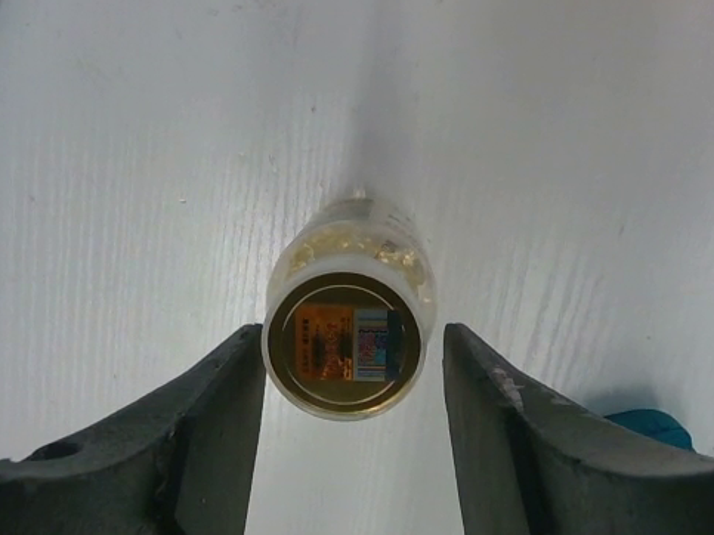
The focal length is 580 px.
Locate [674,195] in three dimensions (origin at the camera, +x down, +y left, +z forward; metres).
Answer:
(-0.027, -0.120, 0.216)

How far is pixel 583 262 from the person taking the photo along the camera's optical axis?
0.735 ft

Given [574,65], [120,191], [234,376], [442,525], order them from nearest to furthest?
[234,376]
[574,65]
[120,191]
[442,525]

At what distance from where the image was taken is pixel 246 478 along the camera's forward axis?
12.1 centimetres

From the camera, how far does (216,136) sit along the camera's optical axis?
222 mm

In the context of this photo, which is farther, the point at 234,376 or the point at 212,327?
the point at 212,327

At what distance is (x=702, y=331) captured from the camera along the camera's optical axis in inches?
8.96

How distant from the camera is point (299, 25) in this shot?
21.1 cm

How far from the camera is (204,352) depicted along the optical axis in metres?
0.24

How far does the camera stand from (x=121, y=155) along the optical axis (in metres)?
0.23

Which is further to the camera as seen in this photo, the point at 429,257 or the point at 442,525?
the point at 442,525

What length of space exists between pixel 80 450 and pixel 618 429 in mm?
73

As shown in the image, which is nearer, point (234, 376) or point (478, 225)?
point (234, 376)

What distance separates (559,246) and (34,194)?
0.691 ft

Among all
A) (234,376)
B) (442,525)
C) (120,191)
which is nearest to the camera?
(234,376)

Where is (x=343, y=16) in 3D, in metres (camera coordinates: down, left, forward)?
(-0.092, 0.005, 0.209)

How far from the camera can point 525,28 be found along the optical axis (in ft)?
0.67

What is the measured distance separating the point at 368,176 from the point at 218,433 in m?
0.14

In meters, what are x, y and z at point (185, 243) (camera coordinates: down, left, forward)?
(-0.010, 0.069, 0.233)

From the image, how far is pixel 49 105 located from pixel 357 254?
0.521 ft

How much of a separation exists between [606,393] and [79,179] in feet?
0.76

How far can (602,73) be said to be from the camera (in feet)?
0.68

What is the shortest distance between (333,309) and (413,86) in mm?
113
